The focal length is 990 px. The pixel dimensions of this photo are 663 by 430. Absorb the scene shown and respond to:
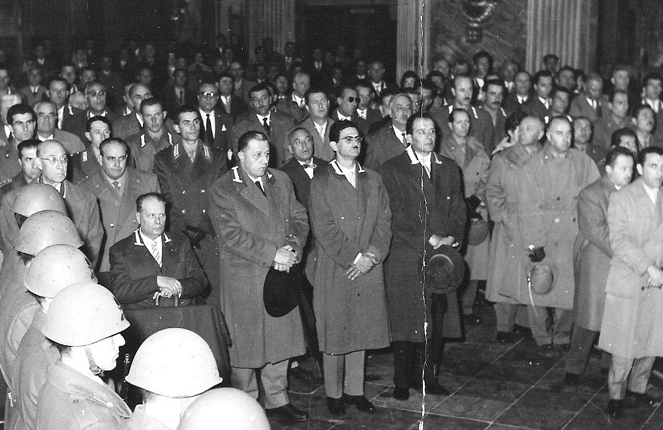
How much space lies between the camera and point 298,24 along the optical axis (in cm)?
1984

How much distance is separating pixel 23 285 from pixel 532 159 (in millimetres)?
4342

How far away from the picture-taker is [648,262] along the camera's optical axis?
6.42 m

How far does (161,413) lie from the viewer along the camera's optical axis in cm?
329

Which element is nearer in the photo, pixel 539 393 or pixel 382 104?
pixel 539 393

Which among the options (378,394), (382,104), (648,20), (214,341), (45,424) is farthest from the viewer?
(648,20)

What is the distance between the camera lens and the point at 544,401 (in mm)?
6923

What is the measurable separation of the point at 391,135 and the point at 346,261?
2.12m

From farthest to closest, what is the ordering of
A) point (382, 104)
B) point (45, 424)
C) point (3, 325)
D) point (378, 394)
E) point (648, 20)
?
point (648, 20)
point (382, 104)
point (378, 394)
point (3, 325)
point (45, 424)

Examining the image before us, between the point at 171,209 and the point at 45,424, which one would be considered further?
the point at 171,209

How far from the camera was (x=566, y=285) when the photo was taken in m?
7.79

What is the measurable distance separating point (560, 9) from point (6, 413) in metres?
11.5

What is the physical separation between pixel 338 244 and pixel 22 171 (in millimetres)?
2464

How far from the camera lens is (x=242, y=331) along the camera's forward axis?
6553mm

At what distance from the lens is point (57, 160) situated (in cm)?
664

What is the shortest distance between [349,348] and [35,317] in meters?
2.80

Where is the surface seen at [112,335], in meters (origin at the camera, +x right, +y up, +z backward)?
(-0.83, -0.46, -3.69)

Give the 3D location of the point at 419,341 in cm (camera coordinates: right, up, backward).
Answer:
(62, -89, -694)

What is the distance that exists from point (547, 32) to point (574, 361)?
830 centimetres

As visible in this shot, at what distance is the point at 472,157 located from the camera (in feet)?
28.6

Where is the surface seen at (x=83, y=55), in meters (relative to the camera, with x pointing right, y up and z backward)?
(-4.91, 3.16, -19.27)

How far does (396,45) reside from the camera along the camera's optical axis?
765 inches
